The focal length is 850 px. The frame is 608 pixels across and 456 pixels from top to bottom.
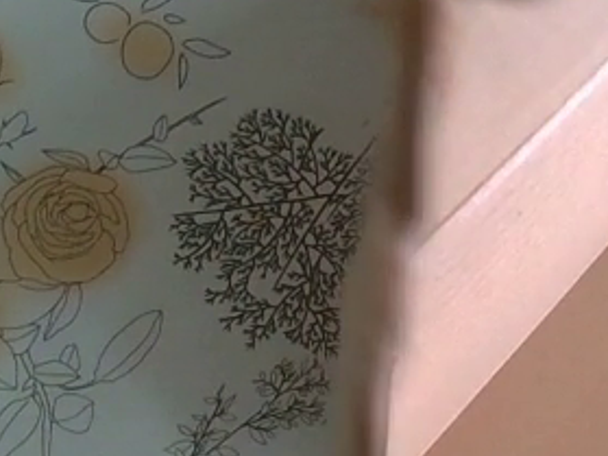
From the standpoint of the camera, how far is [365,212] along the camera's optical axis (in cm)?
20.6

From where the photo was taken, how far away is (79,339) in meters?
0.194

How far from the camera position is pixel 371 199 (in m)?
0.205

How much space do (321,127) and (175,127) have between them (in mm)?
34

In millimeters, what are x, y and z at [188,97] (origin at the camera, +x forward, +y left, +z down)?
(199, 26, -30)

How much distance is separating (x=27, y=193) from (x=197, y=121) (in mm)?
40

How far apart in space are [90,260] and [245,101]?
51mm

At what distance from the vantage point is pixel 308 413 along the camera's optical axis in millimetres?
206

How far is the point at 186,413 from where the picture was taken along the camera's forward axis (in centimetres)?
19.9

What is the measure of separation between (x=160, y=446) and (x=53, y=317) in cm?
3.8

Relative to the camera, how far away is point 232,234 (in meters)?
0.201

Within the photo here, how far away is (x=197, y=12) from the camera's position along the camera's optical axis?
0.199 meters

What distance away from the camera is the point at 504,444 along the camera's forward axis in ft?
0.673

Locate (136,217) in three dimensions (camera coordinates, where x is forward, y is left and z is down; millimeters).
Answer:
(196, 37, -2)

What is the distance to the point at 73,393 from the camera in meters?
0.193

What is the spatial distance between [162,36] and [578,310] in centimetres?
12.1

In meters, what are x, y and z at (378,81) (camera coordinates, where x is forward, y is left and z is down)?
(0.209, -0.018, -0.035)

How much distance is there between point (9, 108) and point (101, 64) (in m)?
0.022
